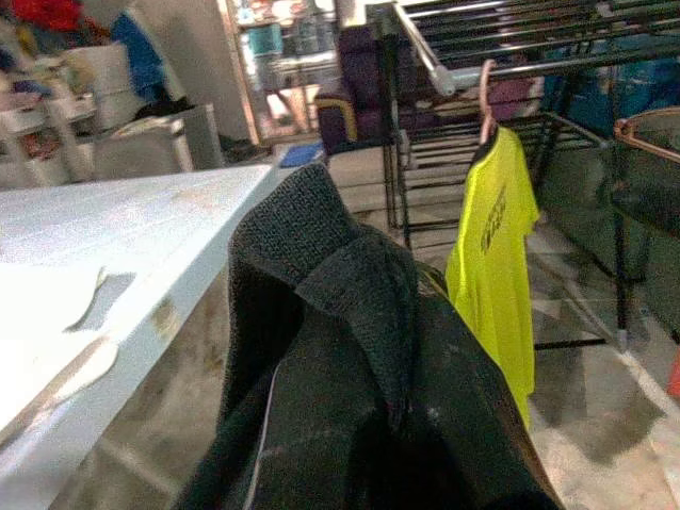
The depth offset of the spot at 140,251 relative to the black cloth at 340,372 is 41.0 centimeters.
Of the spot at 49,401 and the spot at 386,311, the shallower in depth is the spot at 386,311.
The photo places the spot at 649,363 at a depth of 103.3 centimeters.
In this image, the depth of the spot at 15,292 is roughly 41.9 centimeters.
The z-distance from the camera to the spot at 175,217 is 55.3 centimeters.
From where the picture was taken, the spot at 381,345 is about 6.0 centimeters away.
The black cloth at 340,372 and the spot at 386,311 are 1.1 centimeters apart.
